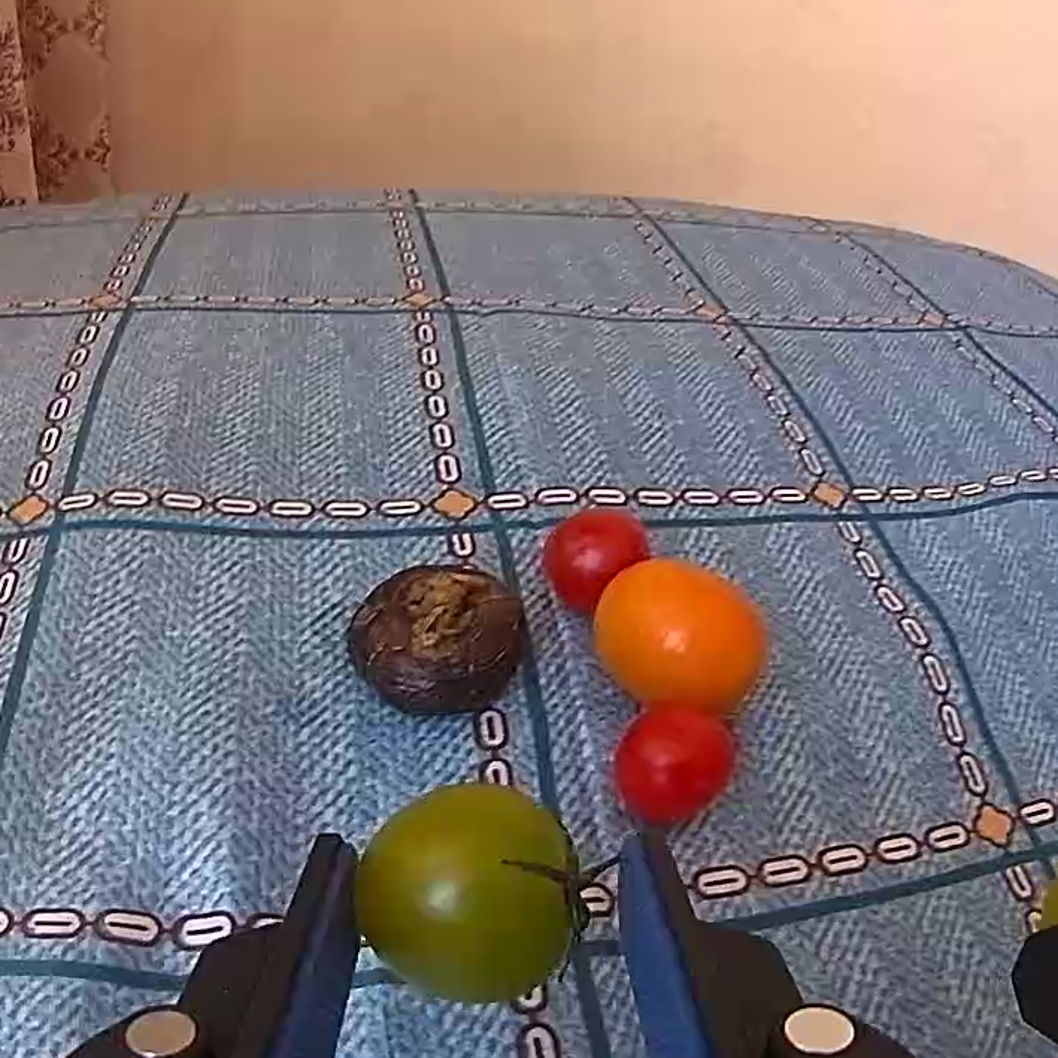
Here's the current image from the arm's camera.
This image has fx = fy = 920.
To focus on the dark brown fruit at [436, 639] instead of the green tomato at [466, 890], should a photographer set the lens nearer or farther?
Answer:
Farther
Using a heat-style depth colormap where near is light and far is dark, would the dark brown fruit at [436, 639] or the green tomato at [466, 890] be the darker patch? Answer the green tomato at [466, 890] or the dark brown fruit at [436, 639].
Answer:
The dark brown fruit
